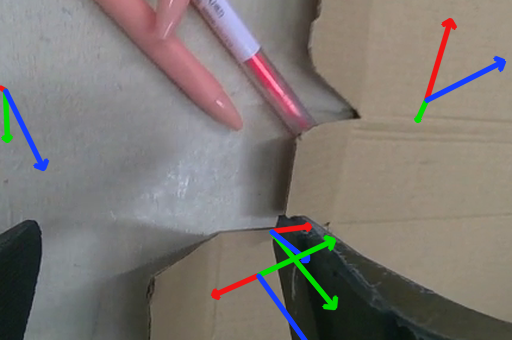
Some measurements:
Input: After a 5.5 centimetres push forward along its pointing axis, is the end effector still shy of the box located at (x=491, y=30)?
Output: Yes.
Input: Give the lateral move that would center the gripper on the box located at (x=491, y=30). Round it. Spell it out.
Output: Fourteen centimetres right.
